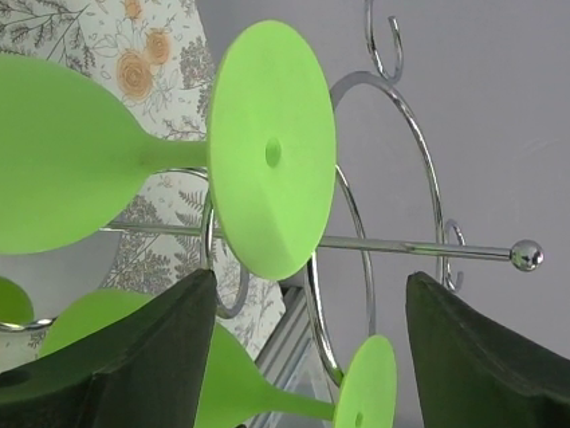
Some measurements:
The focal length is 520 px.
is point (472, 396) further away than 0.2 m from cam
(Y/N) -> N.
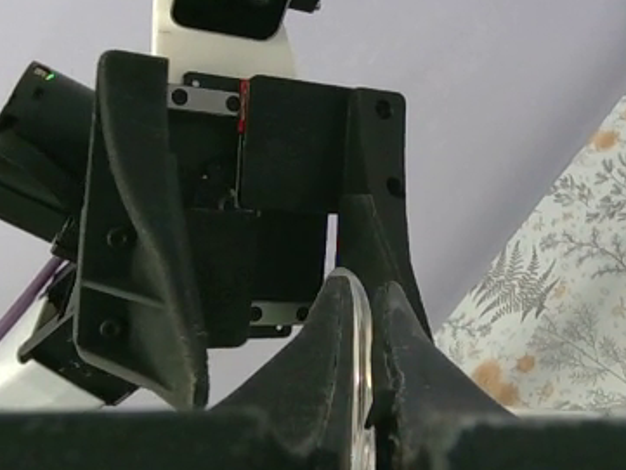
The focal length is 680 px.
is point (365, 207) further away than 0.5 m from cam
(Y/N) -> N.
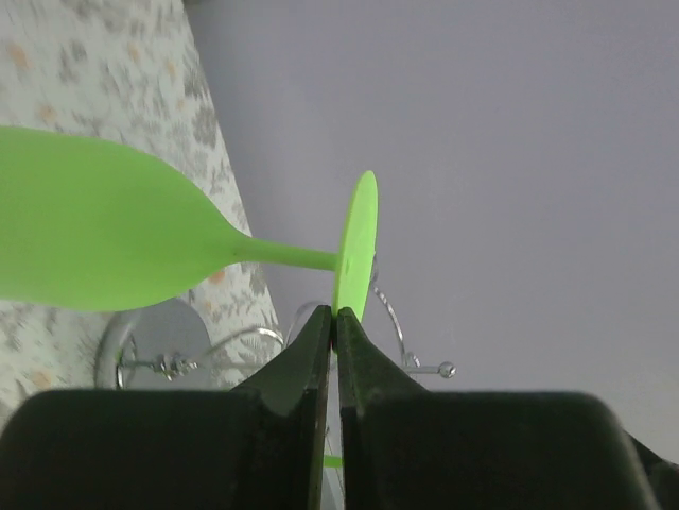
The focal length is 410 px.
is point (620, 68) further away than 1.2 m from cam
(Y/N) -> N.
